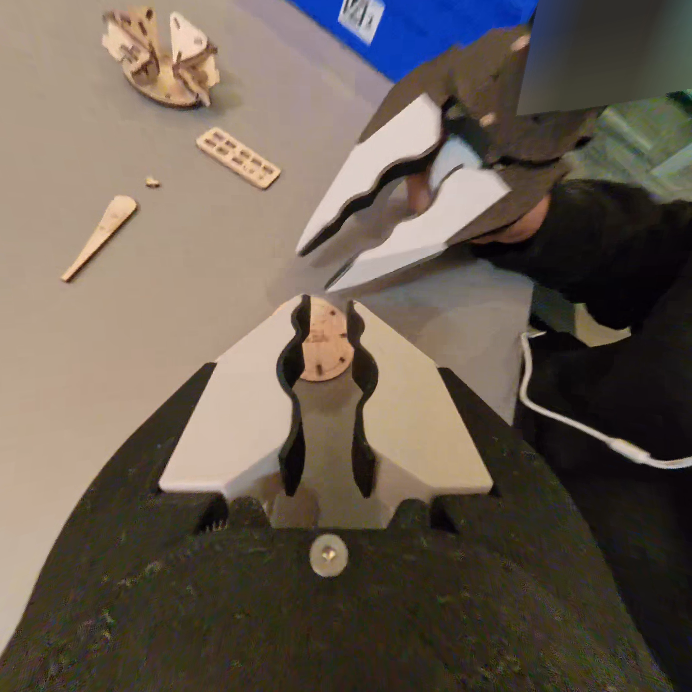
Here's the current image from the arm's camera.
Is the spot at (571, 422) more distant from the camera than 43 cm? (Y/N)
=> N
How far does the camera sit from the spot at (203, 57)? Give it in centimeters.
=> roughly 19.9 cm
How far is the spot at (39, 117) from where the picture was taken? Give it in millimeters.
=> roughly 172 mm
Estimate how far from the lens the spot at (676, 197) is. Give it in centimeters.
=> roughly 285.7 cm
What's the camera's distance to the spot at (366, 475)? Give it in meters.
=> roughly 0.078 m
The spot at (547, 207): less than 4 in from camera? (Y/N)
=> N
